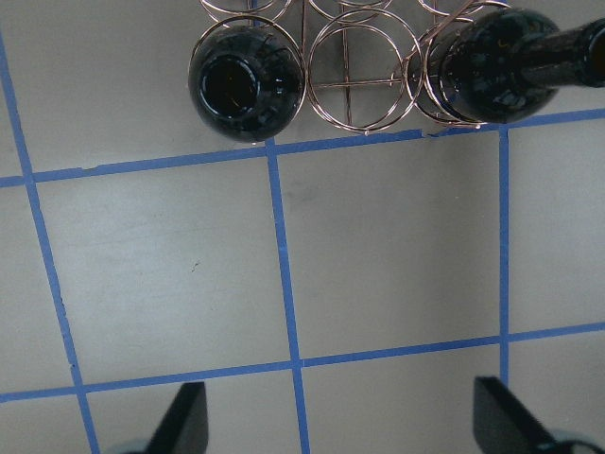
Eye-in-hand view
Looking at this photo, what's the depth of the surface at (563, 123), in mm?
445 millimetres.
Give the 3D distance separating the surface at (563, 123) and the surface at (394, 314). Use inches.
10.4 inches.
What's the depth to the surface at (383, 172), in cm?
44.9 centimetres.
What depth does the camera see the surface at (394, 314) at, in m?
0.484 metres.
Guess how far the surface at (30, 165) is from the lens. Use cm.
43.4 centimetres.
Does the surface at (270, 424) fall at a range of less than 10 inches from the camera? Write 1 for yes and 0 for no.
0
